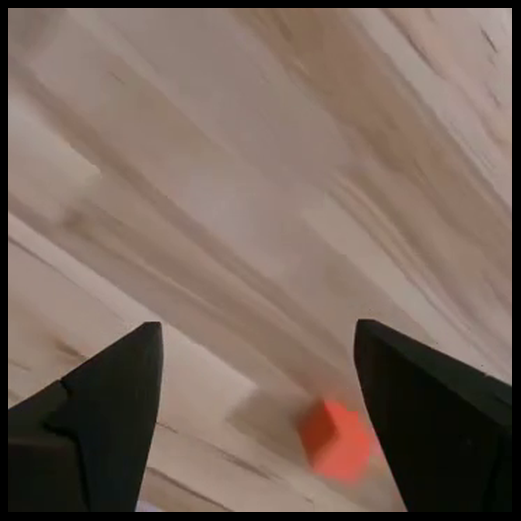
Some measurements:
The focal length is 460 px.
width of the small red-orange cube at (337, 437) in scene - 0.043 meters
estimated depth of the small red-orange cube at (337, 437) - 0.250 meters
